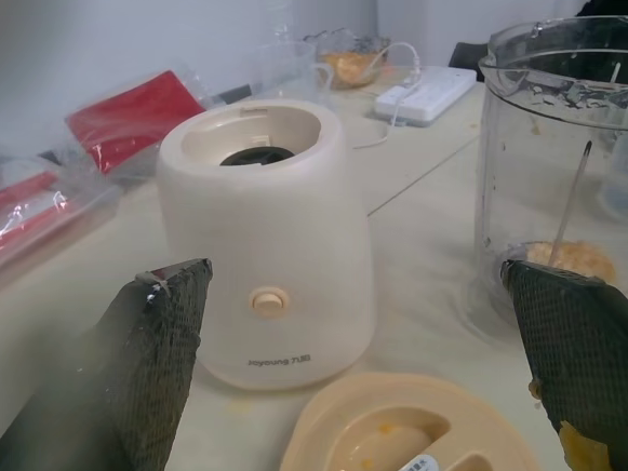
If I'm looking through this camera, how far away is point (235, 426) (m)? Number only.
0.258

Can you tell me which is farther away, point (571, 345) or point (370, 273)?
point (370, 273)

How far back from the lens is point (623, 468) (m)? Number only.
0.061

